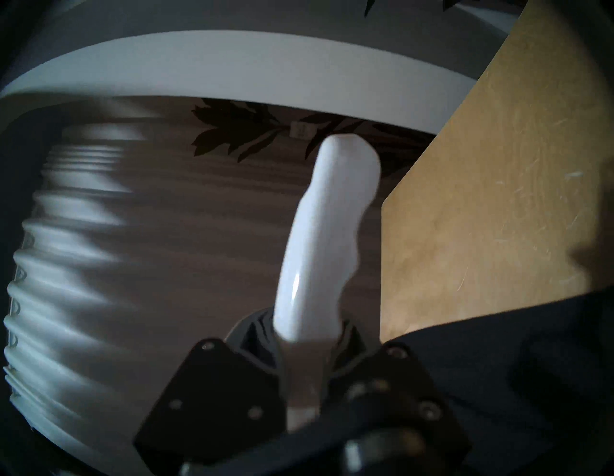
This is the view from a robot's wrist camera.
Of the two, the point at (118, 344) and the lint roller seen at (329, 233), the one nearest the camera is the lint roller seen at (329, 233).
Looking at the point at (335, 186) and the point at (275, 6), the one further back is the point at (275, 6).
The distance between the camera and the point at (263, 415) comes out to 5 centimetres.
